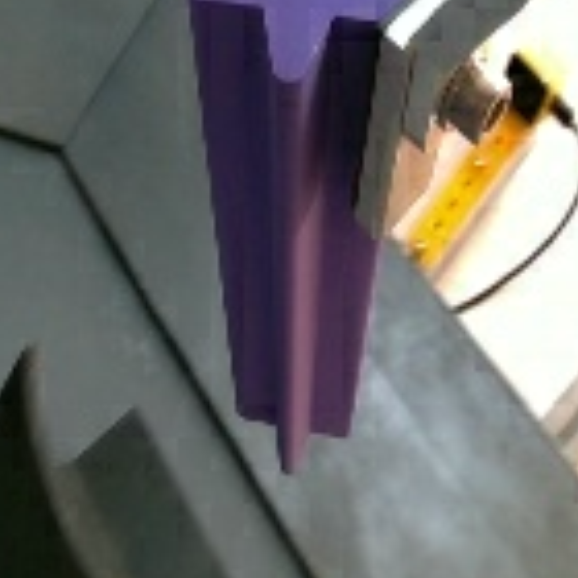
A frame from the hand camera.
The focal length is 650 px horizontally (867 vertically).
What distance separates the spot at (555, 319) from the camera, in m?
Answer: Around 0.599 m
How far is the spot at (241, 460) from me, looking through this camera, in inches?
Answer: Around 18.7 in
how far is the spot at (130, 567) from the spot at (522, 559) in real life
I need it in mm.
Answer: Around 283 mm
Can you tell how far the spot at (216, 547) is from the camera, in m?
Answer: Around 0.403 m
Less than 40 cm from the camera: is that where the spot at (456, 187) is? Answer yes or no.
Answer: No
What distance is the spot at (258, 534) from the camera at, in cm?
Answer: Around 44.2 cm
